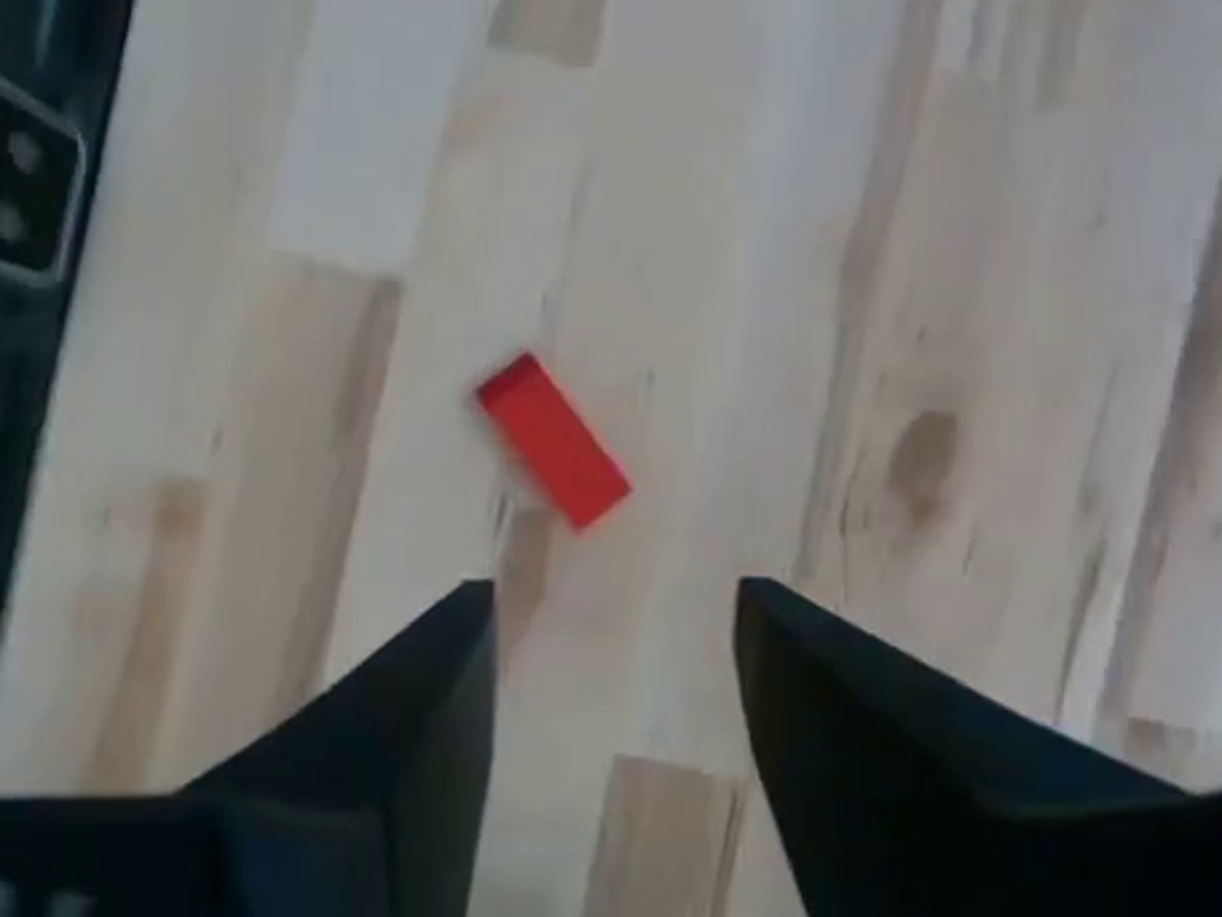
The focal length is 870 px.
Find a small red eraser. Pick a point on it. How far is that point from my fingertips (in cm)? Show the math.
Where the fingertips would meet: at (627, 614), depth ≈ 10.9 cm
Small red eraser: at (577, 475), depth ≈ 24.4 cm
Forward = object depth - fingertip depth = 24.4 - 10.9 = 13.5 cm
Right of the fingertips ≈ -0.1 cm
Down from the fingertips ≈ -1.6 cm
Distance = √(forward² + right² + down²) = √(13.5² + (-0.1)² + (-1.6)²) = 13.6 cm
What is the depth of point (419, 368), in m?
0.25
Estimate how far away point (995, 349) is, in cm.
24.5
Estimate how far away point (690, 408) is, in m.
0.25
